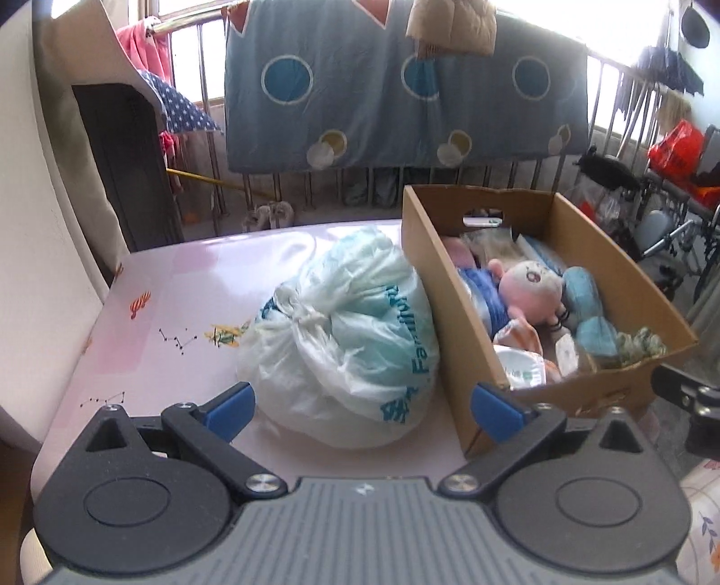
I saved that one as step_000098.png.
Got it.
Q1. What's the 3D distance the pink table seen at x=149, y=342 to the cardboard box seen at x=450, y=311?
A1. 41.8 cm

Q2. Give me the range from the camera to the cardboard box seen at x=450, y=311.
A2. 31.6 cm

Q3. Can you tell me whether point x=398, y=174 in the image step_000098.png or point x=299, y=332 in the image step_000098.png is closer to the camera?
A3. point x=299, y=332 in the image step_000098.png

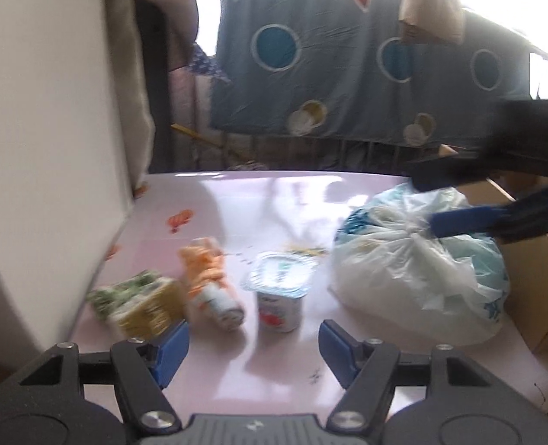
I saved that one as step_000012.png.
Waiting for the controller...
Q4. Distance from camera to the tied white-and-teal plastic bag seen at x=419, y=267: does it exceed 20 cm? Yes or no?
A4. yes

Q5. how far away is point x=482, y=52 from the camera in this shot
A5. 125.7 cm

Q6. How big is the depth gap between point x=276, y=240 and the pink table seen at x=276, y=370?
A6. 19.5 cm

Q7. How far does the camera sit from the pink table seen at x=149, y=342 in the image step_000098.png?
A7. 42.2 cm

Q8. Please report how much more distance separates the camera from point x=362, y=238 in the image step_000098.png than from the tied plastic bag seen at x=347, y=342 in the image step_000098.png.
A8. 7.8 cm

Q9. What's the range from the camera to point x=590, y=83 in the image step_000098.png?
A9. 117.9 cm

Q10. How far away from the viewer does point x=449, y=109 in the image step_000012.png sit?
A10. 143.9 cm

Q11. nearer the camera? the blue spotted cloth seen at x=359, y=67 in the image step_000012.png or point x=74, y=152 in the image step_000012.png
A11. point x=74, y=152 in the image step_000012.png

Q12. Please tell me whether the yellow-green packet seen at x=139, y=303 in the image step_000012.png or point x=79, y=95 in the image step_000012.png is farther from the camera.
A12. point x=79, y=95 in the image step_000012.png

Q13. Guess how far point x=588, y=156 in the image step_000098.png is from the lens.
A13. 103.1 cm

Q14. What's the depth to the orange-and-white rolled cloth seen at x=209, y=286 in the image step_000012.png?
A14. 33.1 cm

